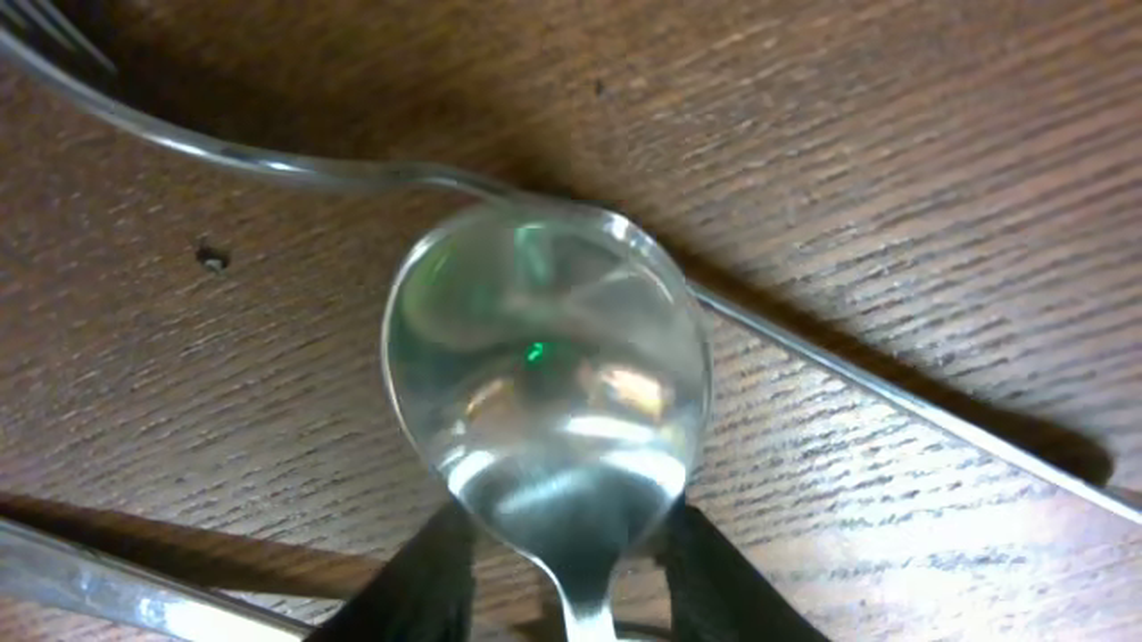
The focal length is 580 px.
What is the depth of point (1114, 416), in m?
0.091
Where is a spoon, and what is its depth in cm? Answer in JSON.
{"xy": [543, 386], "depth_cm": 8.3}
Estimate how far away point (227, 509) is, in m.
0.095
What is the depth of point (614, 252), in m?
0.076
